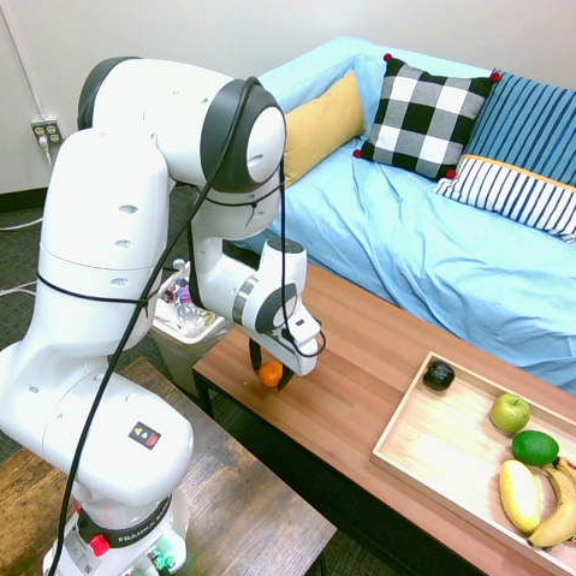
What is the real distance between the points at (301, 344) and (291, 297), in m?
0.135
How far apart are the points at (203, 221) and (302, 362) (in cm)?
36.2
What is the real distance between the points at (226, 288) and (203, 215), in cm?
16.2
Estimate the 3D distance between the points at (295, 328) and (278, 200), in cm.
33.9
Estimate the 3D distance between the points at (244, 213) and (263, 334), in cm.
41.4
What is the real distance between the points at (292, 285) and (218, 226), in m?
0.211
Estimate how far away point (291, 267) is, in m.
0.826
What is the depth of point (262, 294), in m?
0.783
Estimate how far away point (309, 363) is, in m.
0.923
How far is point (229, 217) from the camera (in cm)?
62.4
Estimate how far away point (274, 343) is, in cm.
95.9
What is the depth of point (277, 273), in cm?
80.7
